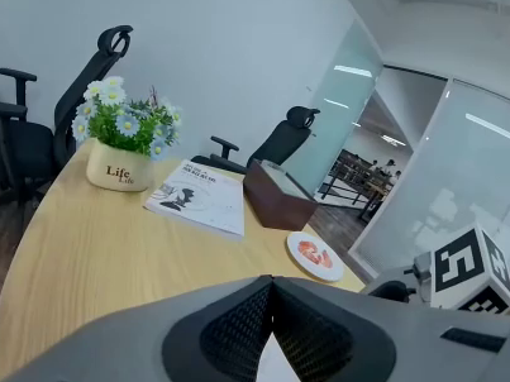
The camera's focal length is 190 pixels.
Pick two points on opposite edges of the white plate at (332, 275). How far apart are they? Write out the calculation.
Actual span ≈ 15.5 cm
Edges: (291, 233), (339, 280)
Span in pixels = √((339 - 291)² + (280 - 233)²) = 67 px
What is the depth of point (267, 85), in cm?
161.8
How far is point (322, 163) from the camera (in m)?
2.540
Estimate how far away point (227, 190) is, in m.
0.492
